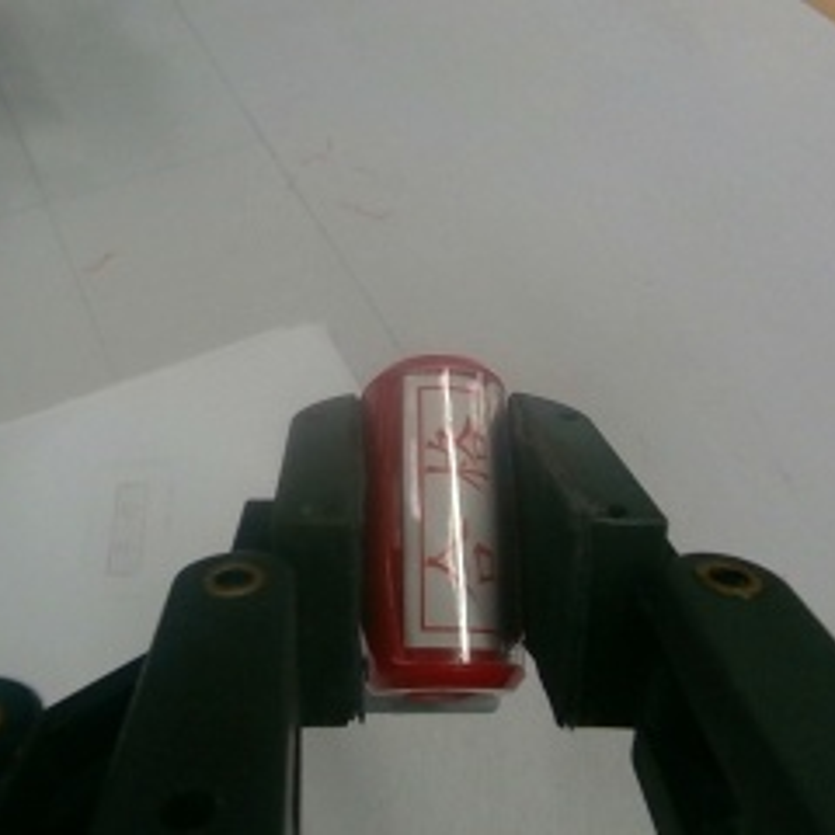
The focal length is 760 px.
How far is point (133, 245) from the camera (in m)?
0.283
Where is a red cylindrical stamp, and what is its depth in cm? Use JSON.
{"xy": [436, 617], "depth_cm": 8.7}
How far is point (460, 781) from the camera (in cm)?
18.9
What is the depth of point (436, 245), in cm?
28.8
